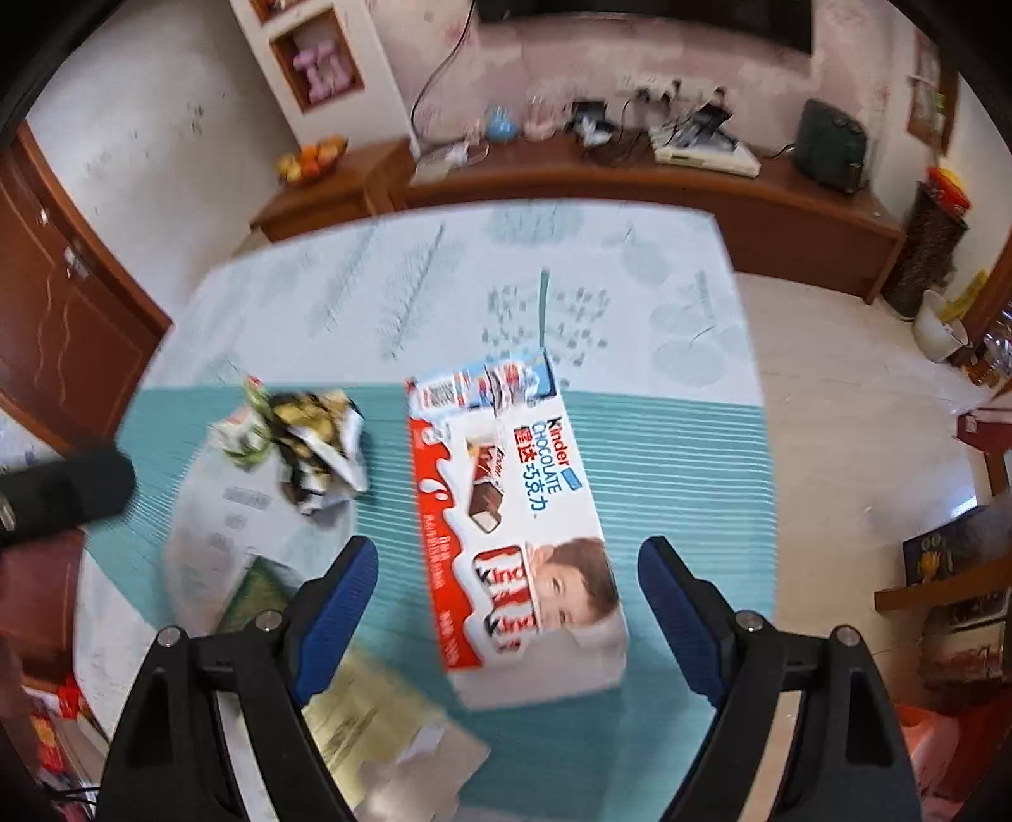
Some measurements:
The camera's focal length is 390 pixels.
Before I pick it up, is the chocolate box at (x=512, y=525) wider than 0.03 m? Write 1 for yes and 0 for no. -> 1
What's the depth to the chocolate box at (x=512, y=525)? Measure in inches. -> 6.8 in.
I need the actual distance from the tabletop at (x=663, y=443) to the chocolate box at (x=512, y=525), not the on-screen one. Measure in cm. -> 9.0 cm.
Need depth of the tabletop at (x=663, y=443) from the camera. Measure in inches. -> 7.5 in.
